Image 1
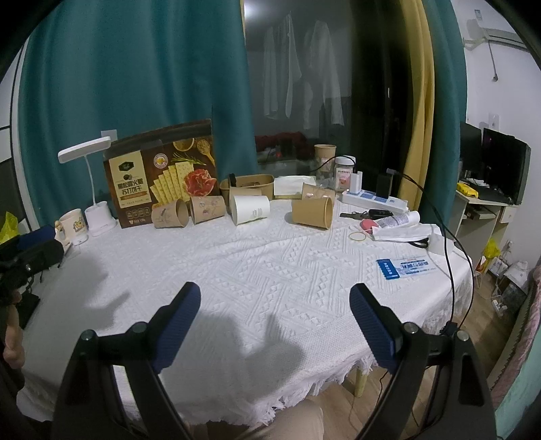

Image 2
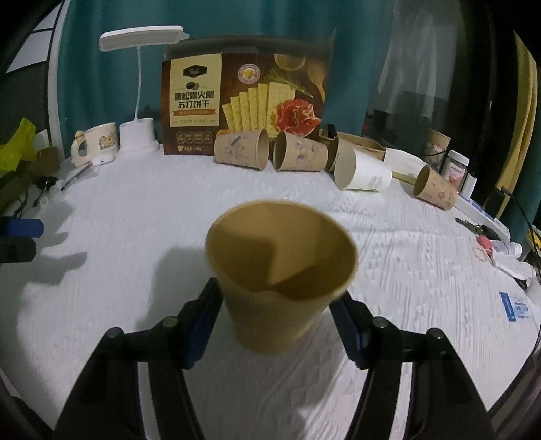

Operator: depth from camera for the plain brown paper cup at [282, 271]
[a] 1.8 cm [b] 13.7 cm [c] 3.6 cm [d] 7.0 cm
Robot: b
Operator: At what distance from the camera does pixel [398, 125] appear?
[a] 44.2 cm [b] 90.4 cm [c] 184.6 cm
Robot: b
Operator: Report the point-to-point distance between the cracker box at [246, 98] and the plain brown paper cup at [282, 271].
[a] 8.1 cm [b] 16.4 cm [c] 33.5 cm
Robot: c
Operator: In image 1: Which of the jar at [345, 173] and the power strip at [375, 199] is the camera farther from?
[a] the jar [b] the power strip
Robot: a
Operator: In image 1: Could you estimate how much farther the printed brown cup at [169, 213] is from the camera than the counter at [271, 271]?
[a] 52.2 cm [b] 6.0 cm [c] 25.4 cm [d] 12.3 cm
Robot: d
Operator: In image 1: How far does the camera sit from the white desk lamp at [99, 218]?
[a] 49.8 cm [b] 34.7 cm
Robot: a
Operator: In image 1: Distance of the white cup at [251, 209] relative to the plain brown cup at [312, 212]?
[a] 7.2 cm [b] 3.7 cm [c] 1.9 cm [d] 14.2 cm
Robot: d
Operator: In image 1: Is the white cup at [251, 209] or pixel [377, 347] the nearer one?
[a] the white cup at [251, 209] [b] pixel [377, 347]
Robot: b
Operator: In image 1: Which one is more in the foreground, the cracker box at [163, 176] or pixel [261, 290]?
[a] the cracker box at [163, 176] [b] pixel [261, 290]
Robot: b
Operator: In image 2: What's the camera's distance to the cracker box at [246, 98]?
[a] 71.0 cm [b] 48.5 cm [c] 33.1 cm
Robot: c
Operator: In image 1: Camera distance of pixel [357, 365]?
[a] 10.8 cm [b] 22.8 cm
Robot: b
